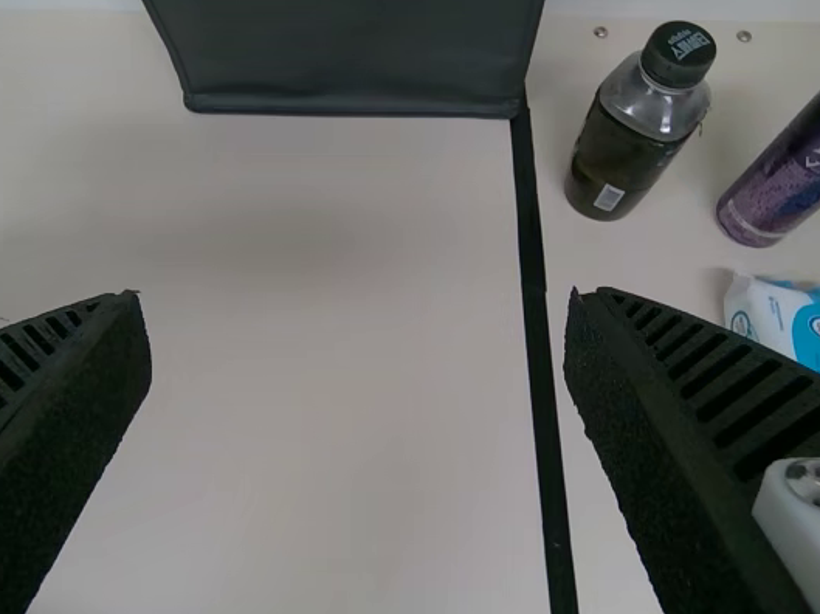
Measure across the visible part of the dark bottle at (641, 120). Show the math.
Actual size ≈ 6.8 cm
Endpoints: (600, 89), (680, 150)
Size in the image = √((680 − 600)² + (150 − 89)²) = 101 px
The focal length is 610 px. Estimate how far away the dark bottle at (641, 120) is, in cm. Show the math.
Distance = focal length × actual size / size in the image = 610 × 6.8 / 101 = 41.1 cm
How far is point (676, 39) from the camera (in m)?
0.366
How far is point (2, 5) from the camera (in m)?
0.598
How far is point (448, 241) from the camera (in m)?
0.493
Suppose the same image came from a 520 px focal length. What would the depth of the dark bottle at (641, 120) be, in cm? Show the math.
Distance = focal length × actual size / size in the image = 520 × 6.8 / 101 = 35.0 cm
